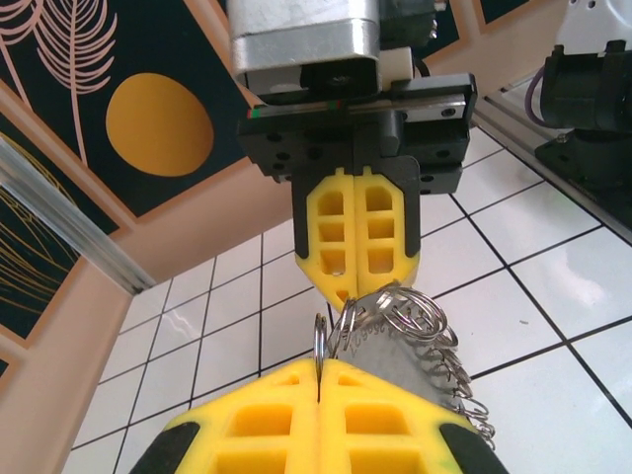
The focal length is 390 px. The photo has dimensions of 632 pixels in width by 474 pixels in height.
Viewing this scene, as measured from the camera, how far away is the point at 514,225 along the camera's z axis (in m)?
0.437

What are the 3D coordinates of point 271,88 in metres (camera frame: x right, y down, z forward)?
(-0.014, -0.049, 0.128)

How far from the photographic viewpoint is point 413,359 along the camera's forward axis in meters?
0.134

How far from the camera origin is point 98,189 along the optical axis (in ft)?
2.351

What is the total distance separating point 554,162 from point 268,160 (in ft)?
1.393

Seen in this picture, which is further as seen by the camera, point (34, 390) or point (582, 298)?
point (34, 390)

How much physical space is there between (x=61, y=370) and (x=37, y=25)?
521 millimetres

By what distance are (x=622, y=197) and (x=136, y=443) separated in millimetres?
607

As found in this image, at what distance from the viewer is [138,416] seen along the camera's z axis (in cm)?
50.6

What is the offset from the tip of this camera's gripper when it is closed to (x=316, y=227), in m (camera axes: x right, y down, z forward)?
(0.000, -0.039, 0.066)

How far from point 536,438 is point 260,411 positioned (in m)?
0.295

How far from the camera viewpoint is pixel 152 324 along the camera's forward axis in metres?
0.655

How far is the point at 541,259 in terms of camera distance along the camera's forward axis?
0.389 meters

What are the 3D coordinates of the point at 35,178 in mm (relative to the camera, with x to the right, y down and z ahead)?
(-491, -107, 681)

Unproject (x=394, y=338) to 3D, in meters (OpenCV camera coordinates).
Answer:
(0.027, 0.033, 0.132)

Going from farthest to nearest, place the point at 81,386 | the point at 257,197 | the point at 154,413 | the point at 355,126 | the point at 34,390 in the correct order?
1. the point at 257,197
2. the point at 81,386
3. the point at 34,390
4. the point at 154,413
5. the point at 355,126

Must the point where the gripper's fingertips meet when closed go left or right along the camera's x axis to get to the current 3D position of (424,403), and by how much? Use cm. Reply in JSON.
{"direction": "right", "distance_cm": 1.9}

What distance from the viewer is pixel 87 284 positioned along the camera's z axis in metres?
0.729

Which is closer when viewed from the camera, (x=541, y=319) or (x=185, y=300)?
(x=541, y=319)

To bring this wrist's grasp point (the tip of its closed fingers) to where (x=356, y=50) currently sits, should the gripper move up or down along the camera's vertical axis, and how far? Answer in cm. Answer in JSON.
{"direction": "up", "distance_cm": 8.5}

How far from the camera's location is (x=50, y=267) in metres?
0.673

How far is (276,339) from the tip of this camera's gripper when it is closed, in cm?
40.7

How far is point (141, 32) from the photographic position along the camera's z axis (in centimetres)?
58.2

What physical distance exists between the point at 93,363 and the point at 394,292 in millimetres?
679

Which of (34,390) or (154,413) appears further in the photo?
(34,390)

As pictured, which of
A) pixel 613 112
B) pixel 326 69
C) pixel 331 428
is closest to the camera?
pixel 331 428

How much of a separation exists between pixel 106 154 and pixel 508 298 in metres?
0.666
